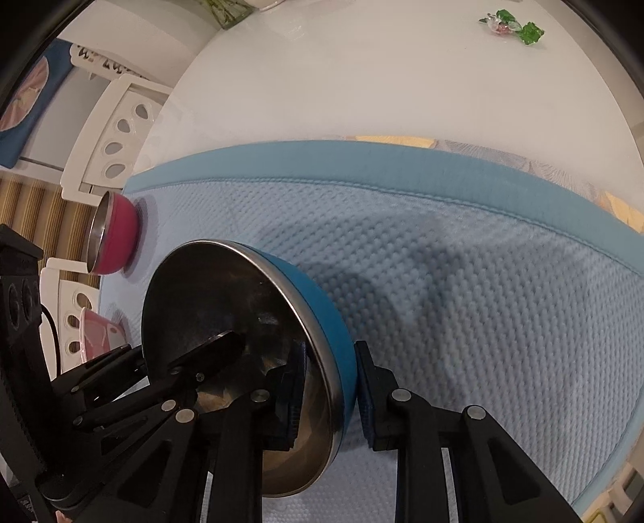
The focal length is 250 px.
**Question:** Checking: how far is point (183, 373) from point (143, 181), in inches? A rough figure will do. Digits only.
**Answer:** 12

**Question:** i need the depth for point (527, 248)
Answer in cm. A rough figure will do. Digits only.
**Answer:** 9

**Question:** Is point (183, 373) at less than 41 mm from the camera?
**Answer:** Nope

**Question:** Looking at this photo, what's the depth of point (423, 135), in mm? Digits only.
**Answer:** 117

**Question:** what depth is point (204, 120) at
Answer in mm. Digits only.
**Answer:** 219

